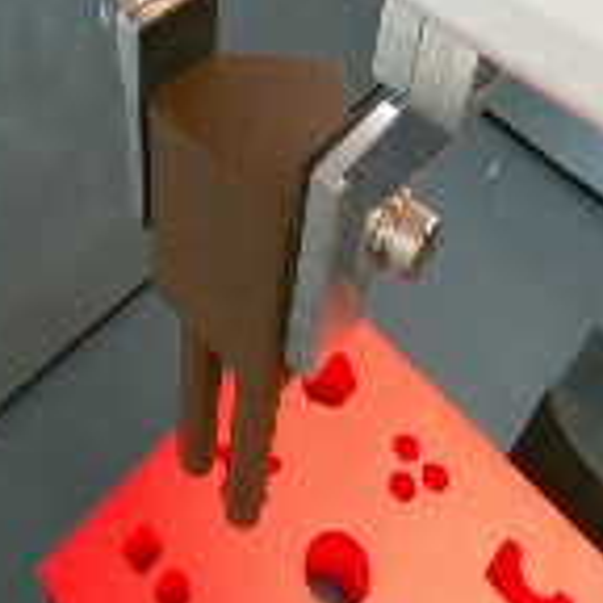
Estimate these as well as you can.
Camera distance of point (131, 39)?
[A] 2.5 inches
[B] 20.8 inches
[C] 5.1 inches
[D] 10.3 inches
C
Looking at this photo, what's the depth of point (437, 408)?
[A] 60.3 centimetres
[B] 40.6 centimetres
B
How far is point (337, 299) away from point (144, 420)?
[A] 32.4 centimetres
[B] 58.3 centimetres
A
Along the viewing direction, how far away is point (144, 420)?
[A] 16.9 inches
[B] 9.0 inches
A
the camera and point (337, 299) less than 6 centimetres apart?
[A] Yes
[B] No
B
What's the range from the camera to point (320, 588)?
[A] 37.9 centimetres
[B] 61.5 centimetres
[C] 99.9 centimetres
A
